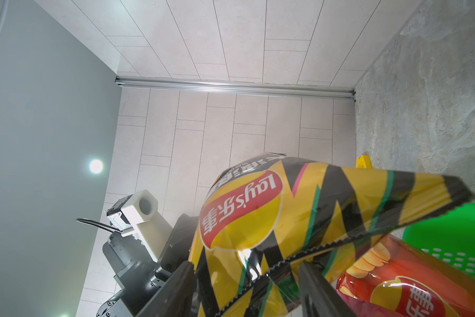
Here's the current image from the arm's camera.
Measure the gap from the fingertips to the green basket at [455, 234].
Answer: I estimate 28.2 cm.
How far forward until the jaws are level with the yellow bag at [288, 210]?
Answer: 0.9 cm or so.
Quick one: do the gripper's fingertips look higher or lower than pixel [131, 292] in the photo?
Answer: In the photo, the gripper's fingertips appear higher than pixel [131, 292].
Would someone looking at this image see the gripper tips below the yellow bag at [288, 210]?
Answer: Yes.
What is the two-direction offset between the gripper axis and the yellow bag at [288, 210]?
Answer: The alignment correction needed for the yellow bag at [288, 210] in gripper coordinates is 2.1 cm right and 3.0 cm up.
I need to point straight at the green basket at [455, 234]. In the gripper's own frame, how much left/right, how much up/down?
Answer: It's 25.4 cm right and 7.6 cm down in the gripper's frame.
